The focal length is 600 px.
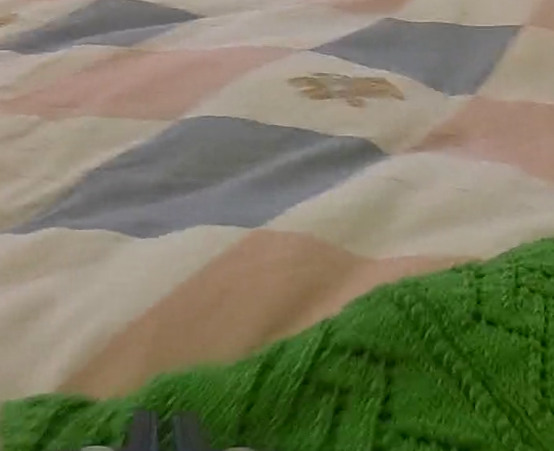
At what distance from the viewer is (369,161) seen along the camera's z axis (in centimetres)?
33.8

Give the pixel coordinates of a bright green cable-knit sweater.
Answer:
(534,377)

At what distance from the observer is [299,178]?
1.024 feet

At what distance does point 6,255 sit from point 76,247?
0.032 m

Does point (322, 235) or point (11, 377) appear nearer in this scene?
point (11, 377)

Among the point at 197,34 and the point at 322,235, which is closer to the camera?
the point at 322,235

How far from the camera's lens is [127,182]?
30.9cm

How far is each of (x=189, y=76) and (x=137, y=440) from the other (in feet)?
1.117

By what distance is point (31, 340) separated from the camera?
201 mm

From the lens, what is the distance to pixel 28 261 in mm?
243

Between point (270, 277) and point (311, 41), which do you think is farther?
point (311, 41)

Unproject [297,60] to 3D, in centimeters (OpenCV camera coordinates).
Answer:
(1.8, -12.4, 44.5)

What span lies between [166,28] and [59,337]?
365 millimetres

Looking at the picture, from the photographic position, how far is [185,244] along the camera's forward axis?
0.250 meters

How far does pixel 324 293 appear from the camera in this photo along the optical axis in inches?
8.99

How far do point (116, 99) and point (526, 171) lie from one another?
0.269 m

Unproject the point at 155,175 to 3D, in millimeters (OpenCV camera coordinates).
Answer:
(-64, -27, 314)

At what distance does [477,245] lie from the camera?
258 mm
